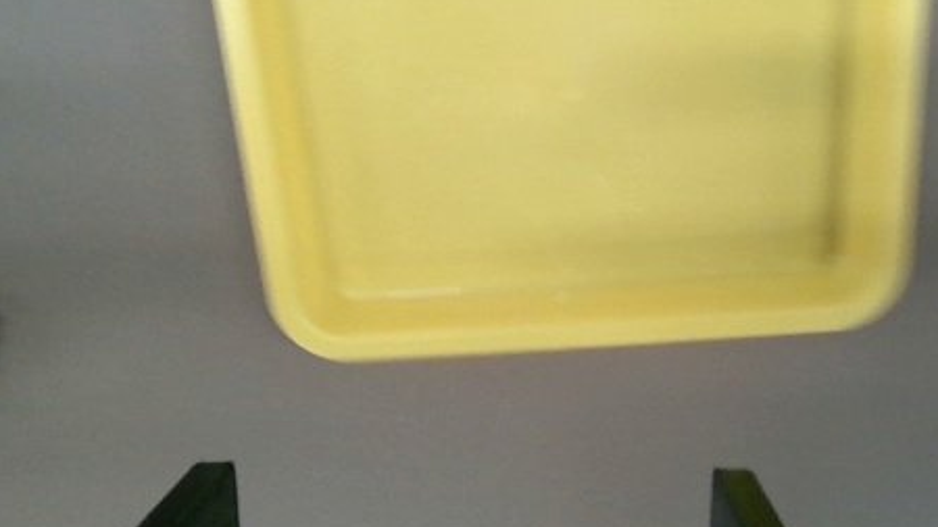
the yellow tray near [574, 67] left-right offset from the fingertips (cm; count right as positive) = +3.4
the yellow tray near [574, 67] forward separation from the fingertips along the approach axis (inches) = 10.5
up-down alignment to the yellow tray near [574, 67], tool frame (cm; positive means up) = +9.3
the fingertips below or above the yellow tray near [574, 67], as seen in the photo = below
